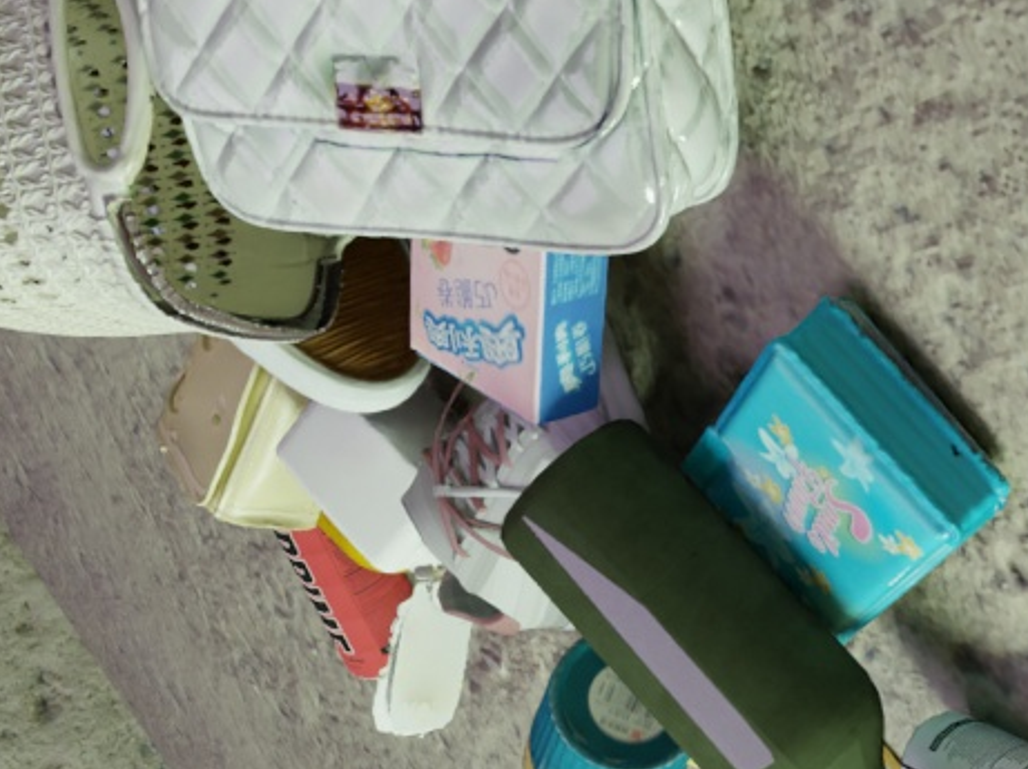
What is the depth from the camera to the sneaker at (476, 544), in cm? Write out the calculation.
Opposite edges: (610, 343), (512, 634)
Actual size across the view ≈ 13.3 cm
Apparent size = √((610 - 512)² + (634 - 343)²) = 307 px
Focal length ≈ 2050 px
Depth = focal length · actual size / apparent size = 2050 · 13.3 / 307 = 88.8 cm
